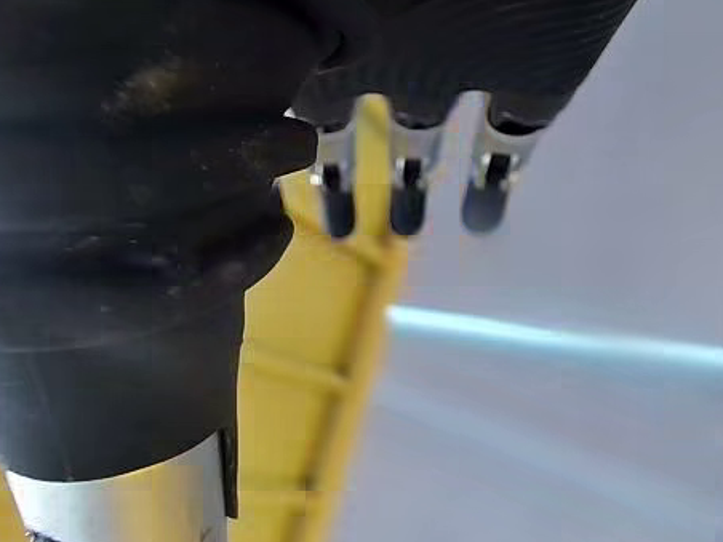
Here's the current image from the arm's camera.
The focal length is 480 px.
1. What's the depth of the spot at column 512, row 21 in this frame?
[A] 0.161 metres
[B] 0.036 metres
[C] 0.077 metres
[C] 0.077 metres
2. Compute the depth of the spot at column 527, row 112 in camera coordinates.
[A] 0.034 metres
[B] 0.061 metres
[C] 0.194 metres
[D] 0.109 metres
[D] 0.109 metres
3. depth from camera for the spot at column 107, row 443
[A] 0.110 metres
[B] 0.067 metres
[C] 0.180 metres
[B] 0.067 metres
